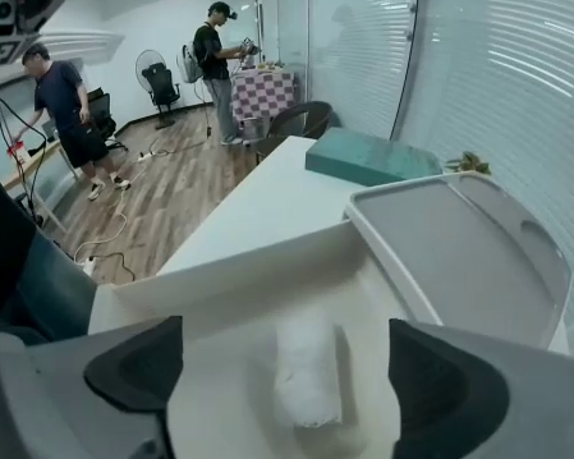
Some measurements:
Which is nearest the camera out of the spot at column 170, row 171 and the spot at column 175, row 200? spot at column 175, row 200
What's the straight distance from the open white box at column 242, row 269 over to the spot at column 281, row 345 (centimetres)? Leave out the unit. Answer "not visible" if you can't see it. 8.1
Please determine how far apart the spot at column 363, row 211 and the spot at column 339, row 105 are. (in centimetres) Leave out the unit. 122.8
